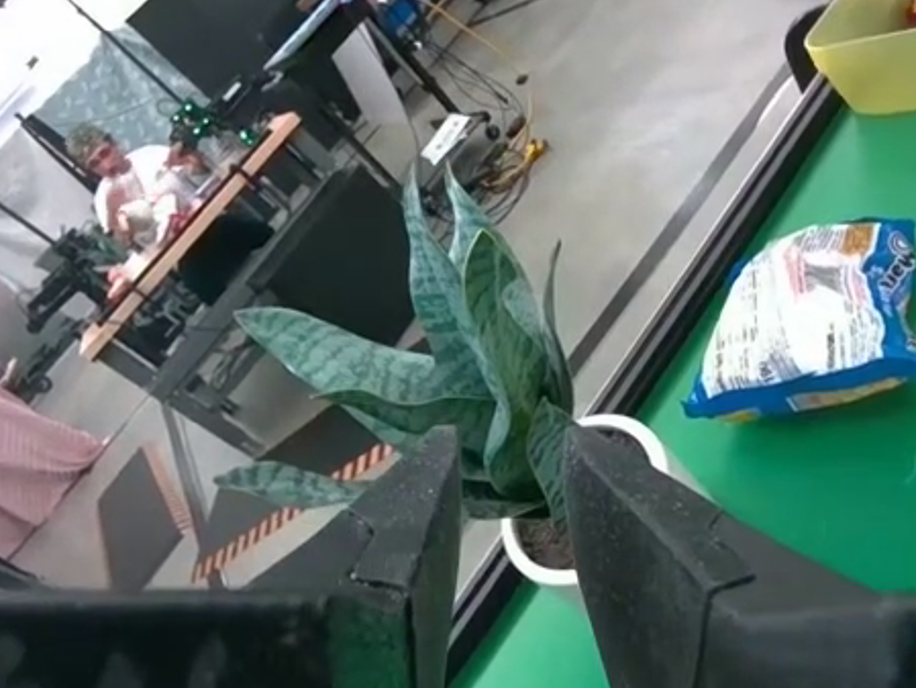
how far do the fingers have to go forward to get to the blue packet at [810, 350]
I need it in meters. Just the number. 0.211
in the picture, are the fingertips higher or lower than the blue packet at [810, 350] lower
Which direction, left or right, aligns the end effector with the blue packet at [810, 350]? right
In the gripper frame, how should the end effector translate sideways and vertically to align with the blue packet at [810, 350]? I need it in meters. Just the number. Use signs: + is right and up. [0.168, -0.062]
